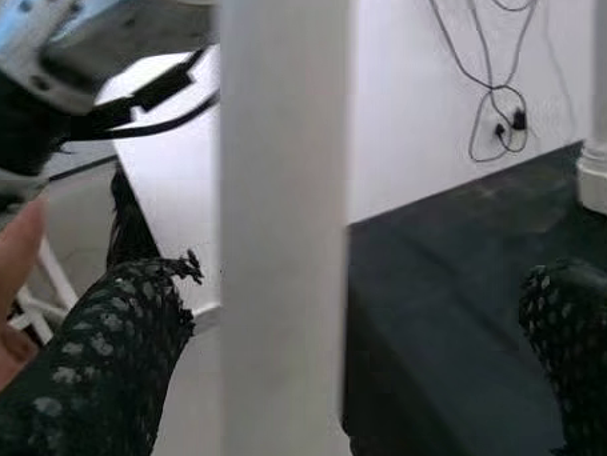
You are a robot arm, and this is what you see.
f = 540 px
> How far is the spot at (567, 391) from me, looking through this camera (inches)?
around 3.3 inches
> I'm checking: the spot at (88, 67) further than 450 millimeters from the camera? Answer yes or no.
no
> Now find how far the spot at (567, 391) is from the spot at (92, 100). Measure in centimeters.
around 23.0 centimeters
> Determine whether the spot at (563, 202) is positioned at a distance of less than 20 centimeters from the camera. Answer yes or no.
no
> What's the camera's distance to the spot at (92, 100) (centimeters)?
around 24.8 centimeters
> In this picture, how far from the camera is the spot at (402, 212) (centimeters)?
around 52.2 centimeters
